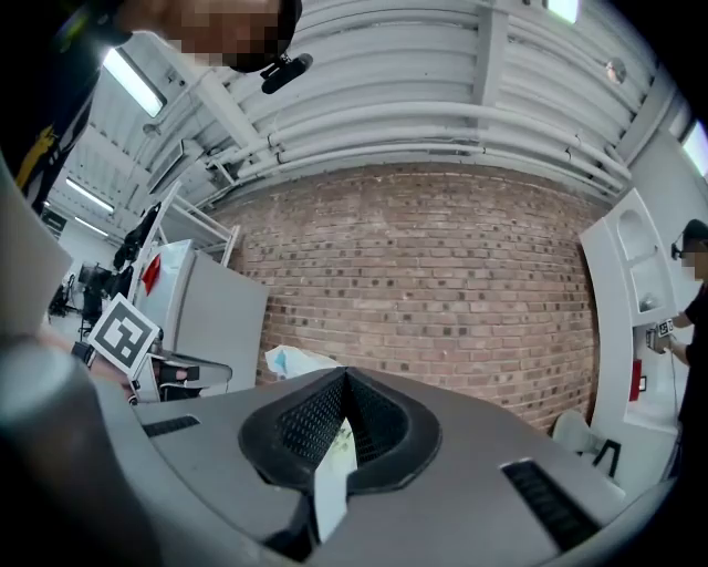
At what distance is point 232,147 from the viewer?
1.041 metres

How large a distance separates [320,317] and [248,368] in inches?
19.24

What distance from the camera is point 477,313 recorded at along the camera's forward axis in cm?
70.5

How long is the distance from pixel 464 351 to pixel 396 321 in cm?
36.2

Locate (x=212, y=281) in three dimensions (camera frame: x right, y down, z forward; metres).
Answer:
(-0.565, -0.010, 0.567)

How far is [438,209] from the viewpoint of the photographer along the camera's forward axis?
0.903m

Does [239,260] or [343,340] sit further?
[239,260]

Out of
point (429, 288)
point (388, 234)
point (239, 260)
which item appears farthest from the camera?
point (239, 260)

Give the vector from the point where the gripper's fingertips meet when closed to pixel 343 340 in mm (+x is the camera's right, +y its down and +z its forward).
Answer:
(-34, 233, 718)

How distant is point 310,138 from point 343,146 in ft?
0.825

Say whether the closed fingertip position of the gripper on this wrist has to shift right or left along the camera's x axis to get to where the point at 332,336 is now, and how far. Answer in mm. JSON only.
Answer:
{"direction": "left", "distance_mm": 92}

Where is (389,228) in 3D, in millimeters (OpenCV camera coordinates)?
(226, -327, 938)

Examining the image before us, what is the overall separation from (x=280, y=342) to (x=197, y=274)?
1.895 feet

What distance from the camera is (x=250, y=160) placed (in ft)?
3.556

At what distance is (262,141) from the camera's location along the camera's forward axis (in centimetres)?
89.9

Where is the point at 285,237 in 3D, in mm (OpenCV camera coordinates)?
(-459, -328, 1103)

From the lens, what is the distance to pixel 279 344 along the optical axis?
89.7 centimetres

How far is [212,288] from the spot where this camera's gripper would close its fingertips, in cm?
72.6

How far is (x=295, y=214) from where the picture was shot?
3.772ft

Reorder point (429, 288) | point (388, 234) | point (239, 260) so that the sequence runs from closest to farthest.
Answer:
point (429, 288) → point (388, 234) → point (239, 260)

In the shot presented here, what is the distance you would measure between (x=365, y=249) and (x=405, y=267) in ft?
0.804

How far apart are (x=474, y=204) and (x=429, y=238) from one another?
1.381 ft

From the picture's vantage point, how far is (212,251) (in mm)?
1266

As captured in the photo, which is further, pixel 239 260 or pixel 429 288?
pixel 239 260

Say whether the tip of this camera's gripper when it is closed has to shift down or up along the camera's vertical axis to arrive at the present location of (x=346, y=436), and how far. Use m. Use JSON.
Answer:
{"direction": "down", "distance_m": 0.400}

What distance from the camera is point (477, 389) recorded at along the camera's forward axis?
0.606 metres
